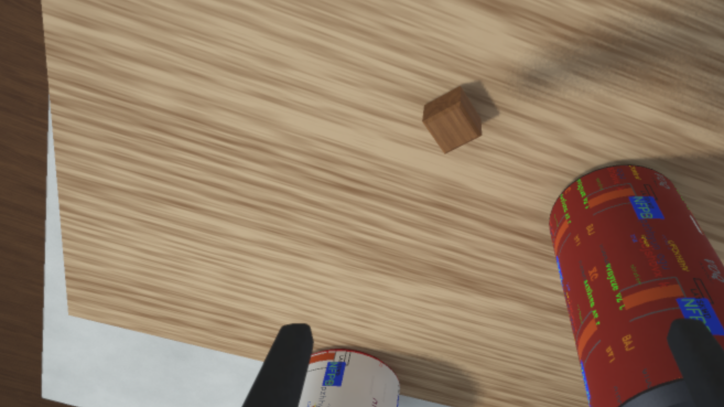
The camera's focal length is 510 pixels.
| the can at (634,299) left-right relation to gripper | Right |
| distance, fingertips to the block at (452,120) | 10.9 cm |
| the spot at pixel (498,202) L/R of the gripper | Right |
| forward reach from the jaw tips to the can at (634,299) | 4.3 cm |
